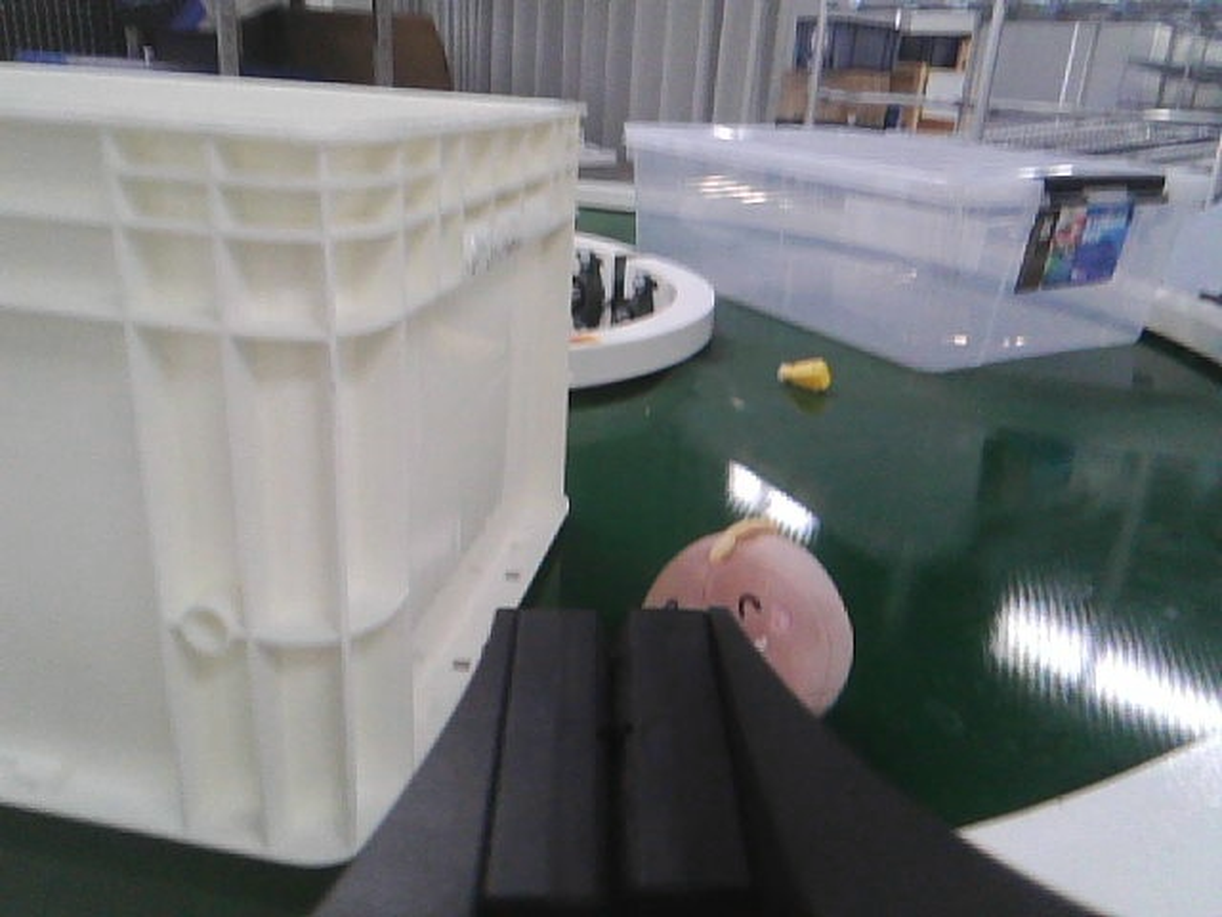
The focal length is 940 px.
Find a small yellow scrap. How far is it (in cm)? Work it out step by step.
Pixel: (808, 373)
Edge pixels: (778, 374), (831, 374)
Size in pixels = 831 - 778 = 53 px
Actual size ≈ 4.6 cm
Distance = focal length × actual size / size in pixels = 940 × 4.6 / 53 = 81.6 cm
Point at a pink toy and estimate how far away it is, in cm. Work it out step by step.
Pixel: (749, 572)
Edge pixels: (683, 549), (852, 653)
Size in pixels = √((852 - 683)² + (653 - 549)²) = 198 px
Actual size ≈ 7.6 cm
Distance = focal length × actual size / size in pixels = 940 × 7.6 / 198 = 36.1 cm
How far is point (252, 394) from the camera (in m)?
0.252
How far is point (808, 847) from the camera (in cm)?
7.1
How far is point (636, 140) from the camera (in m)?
1.192
